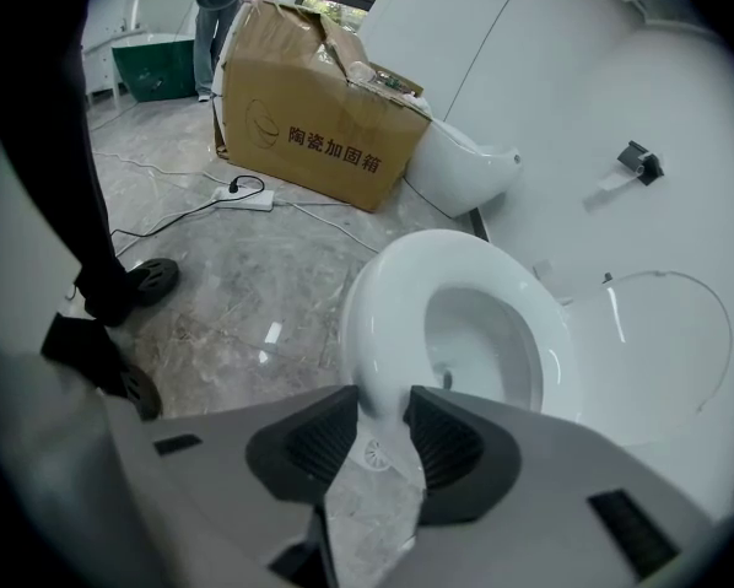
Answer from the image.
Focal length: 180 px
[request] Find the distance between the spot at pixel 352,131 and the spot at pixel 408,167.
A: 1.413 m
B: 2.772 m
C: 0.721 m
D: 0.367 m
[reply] C: 0.721 m
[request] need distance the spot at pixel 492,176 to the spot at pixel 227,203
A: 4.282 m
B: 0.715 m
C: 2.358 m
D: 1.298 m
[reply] D: 1.298 m
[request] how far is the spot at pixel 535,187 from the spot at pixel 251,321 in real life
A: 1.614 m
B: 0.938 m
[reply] A: 1.614 m
